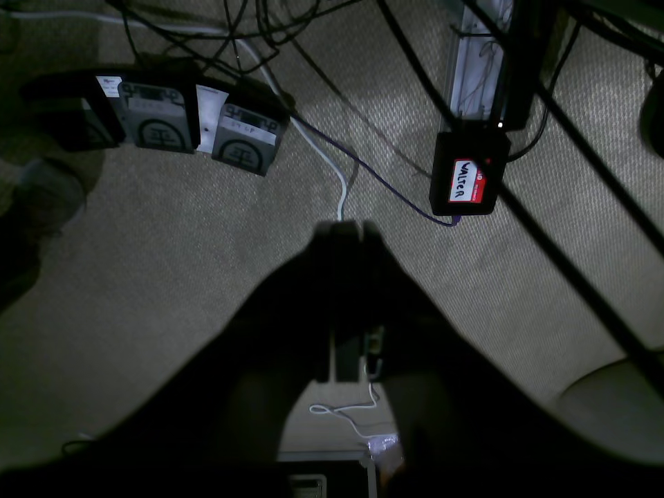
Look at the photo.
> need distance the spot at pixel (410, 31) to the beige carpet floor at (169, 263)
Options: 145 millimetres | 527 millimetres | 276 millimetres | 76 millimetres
527 millimetres
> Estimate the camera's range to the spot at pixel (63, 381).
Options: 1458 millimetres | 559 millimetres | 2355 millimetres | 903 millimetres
903 millimetres
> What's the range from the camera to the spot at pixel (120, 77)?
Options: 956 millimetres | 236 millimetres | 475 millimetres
475 millimetres
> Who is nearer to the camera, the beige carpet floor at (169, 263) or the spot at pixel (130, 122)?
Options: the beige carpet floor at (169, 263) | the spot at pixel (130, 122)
the spot at pixel (130, 122)
